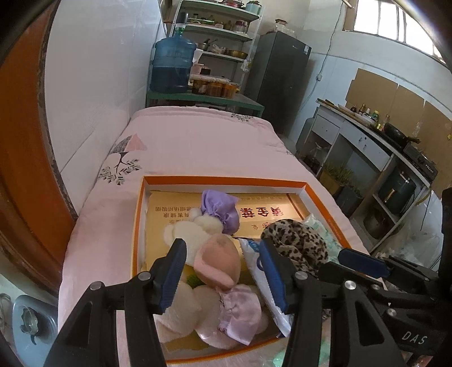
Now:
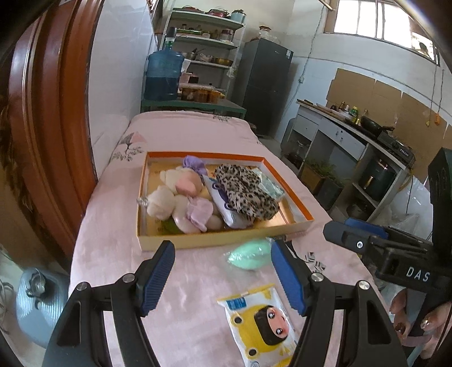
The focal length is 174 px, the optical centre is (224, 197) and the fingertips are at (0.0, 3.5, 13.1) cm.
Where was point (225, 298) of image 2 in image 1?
out of view
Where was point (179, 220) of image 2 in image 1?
[207, 336]
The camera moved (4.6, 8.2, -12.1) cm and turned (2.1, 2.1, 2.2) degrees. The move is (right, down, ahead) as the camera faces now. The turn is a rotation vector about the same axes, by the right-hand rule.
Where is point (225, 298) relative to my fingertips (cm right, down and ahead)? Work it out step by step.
In image 1: out of view, so can't triangulate
Depth by eye ≈ 18.1 cm
Right of the camera ≈ 0.1 cm
Down from the camera ≈ 12.0 cm
From the fingertips = (right, down, depth) - fingertips = (0.1, 12.0, 18.1) - (0.0, 3.5, 13.1) = (0.1, 8.5, 5.0) cm
Is that point where the fingertips would close? no
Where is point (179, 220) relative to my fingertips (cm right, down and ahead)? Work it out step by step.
In image 1: (207, 336)
Lens distortion: too large to triangulate
Depth by eye ≈ 22.0 cm
Right of the camera ≈ -5.9 cm
Down from the camera ≈ 3.0 cm
From the fingertips = (right, down, depth) - fingertips = (-5.9, 3.0, 22.0) - (0.0, 3.5, 13.1) = (-5.9, -0.5, 8.9) cm
Is that point where the fingertips would close? no
